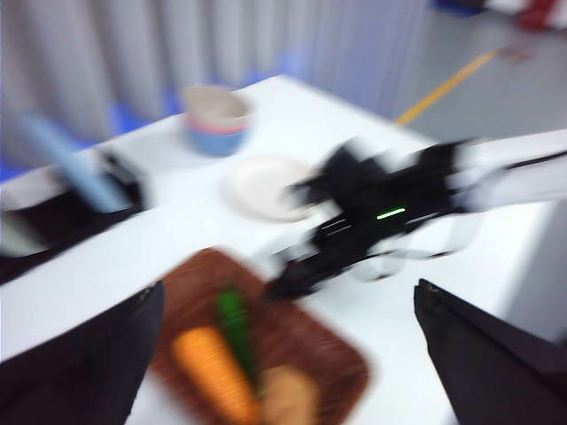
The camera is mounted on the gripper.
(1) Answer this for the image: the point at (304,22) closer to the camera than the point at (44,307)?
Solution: No.
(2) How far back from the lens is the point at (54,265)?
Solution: The depth of the point at (54,265) is 62.3 cm.
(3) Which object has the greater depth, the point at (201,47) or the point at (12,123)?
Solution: From the camera's viewpoint, the farther of the point at (201,47) and the point at (12,123) is the point at (201,47).
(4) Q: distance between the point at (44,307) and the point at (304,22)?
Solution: From the point at (44,307) to the point at (304,22) it is 96.4 cm.
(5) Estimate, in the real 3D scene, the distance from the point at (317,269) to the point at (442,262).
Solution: The Euclidean distance from the point at (317,269) to the point at (442,262) measures 35.4 cm.
